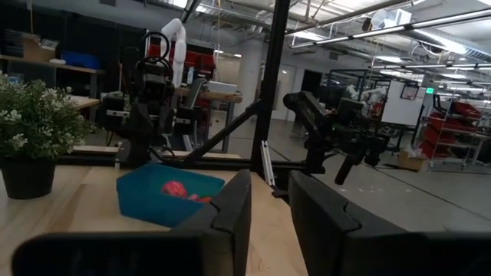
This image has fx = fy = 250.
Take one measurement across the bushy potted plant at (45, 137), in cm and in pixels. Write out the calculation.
Physical size ≈ 20.8 cm
Opposite edges: (45, 86), (45, 194)
Apparent size = 194 − 86 = 108 px
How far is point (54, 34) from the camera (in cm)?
420.5
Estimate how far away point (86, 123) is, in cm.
51.3
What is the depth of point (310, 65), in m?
5.161
